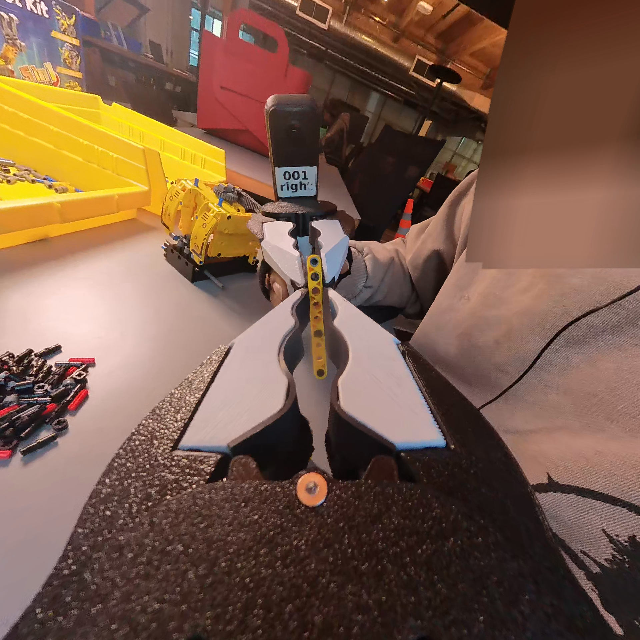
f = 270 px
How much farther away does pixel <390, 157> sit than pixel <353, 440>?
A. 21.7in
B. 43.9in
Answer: B.
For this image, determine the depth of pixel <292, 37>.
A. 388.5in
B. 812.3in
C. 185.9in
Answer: C.
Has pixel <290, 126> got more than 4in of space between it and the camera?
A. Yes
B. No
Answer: A.
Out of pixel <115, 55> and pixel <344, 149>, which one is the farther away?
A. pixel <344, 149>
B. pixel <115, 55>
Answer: A.
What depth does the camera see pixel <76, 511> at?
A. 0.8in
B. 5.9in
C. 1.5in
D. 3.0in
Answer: B.
